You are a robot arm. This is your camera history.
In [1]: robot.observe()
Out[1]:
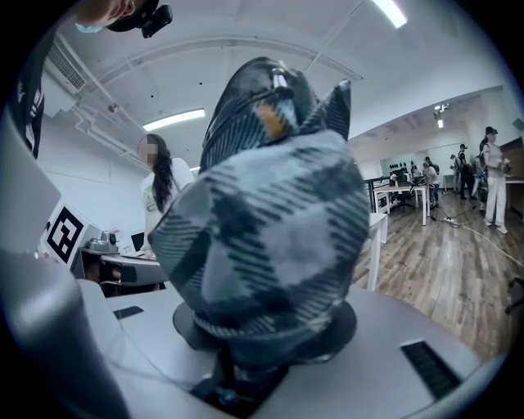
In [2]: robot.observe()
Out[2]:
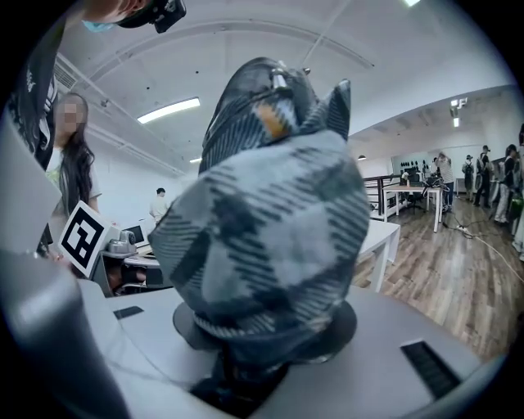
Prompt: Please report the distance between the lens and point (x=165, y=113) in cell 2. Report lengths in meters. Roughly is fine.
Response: 1.7 metres

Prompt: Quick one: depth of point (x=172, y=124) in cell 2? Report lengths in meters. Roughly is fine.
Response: 3.2 metres

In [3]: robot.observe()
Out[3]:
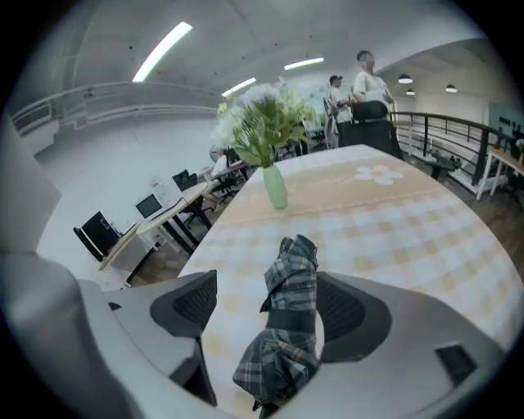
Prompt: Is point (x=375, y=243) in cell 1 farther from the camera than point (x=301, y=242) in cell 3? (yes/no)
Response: yes

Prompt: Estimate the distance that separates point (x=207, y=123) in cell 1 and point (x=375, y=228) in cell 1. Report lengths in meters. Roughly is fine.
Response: 5.0 metres

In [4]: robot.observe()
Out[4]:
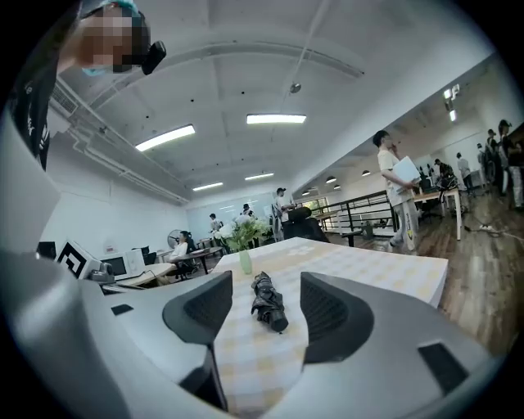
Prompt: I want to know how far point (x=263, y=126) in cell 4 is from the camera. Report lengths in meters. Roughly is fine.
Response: 3.6 metres

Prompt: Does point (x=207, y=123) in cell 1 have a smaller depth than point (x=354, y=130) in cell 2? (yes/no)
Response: no

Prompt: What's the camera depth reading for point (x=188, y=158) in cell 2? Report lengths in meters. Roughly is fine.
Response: 6.0 metres

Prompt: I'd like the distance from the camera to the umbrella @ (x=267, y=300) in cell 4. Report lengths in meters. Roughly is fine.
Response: 0.3 metres

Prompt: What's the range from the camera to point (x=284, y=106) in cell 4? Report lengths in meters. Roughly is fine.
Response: 2.8 metres

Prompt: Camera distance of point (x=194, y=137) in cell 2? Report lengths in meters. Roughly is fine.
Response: 4.4 metres

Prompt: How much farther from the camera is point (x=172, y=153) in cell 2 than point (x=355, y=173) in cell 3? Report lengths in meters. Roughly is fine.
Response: 4.3 metres

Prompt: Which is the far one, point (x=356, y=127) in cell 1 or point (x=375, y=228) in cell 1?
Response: point (x=356, y=127) in cell 1

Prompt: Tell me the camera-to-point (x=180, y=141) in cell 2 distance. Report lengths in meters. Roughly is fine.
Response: 4.4 metres

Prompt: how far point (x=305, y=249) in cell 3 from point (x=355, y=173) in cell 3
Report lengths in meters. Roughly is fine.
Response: 0.5 metres

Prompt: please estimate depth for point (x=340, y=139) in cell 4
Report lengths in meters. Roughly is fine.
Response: 3.1 metres

